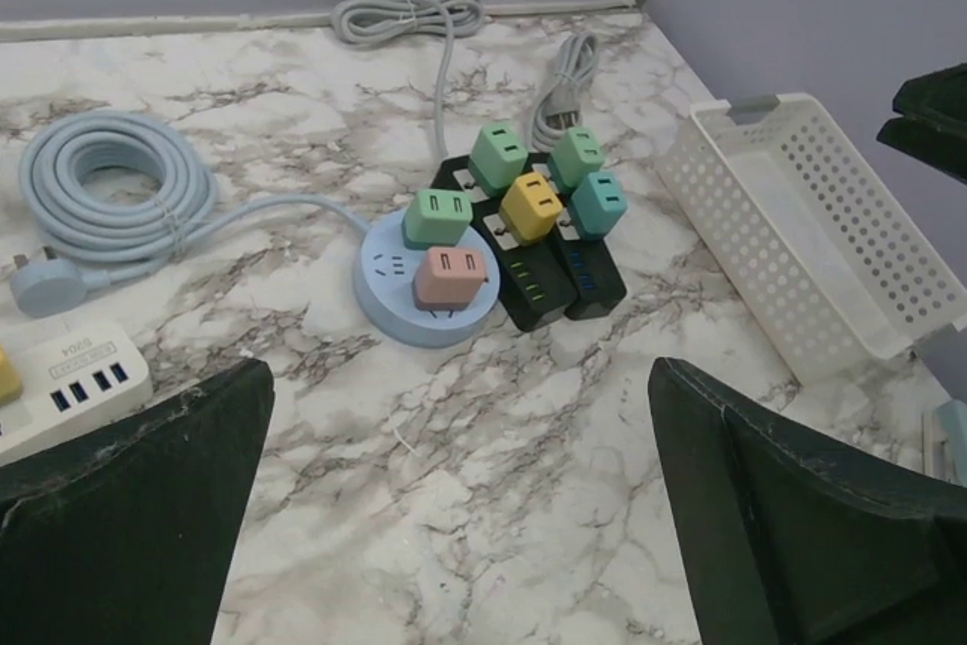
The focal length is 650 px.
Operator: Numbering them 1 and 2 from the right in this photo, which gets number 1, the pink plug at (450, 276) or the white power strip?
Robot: The pink plug
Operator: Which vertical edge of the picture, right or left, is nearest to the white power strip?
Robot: Left
